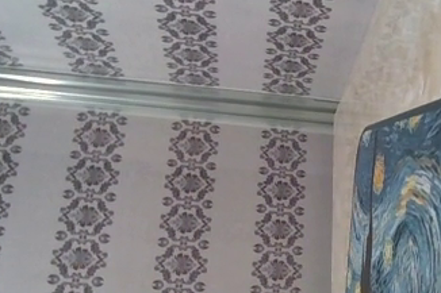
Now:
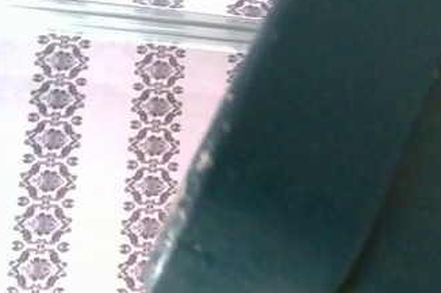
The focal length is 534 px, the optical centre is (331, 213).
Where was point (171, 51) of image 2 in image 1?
[205, 128]
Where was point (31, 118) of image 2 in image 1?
[66, 194]
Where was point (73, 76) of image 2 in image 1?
[109, 152]
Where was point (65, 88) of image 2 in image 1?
[101, 165]
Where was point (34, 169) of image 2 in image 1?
[66, 246]
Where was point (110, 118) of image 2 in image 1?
[143, 194]
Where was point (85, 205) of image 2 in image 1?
[114, 284]
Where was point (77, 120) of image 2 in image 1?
[111, 197]
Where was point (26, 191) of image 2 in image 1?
[57, 268]
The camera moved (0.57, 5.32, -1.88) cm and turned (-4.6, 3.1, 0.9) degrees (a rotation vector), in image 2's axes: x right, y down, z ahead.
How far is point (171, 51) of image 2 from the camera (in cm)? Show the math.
Match in image 1: (205, 128)
Lens distortion: small
Without the rotation = (205, 128) rotated by (4.6, -3.1, -0.9) degrees = (170, 84)
Parallax in y = 84 - 51 = 33 px
Pixels from centre = 84 - 213 = -129 px
Depth = (focal length * move down - pixels from centre * move ahead) / parallax = (534 * 5.32 - (-129) * (-1.88)) / 33 = (2840.88 - 242.52) / 33 = 2598.36 / 33 = 78.7 cm
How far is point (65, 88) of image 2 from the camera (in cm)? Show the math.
Match in image 1: (101, 165)
Lens distortion: small
Without the rotation = (101, 165) rotated by (4.6, -3.1, -0.9) degrees = (62, 124)
Parallax in y = 124 - 88 = 36 px
Pixels from centre = 124 - 213 = -89 px
Depth = (focal length * move down - pixels from centre * move ahead) / parallax = (534 * 5.32 - (-89) * (-1.88)) / 36 = (2840.88 - 167.32) / 36 = 2673.56 / 36 = 74.3 cm
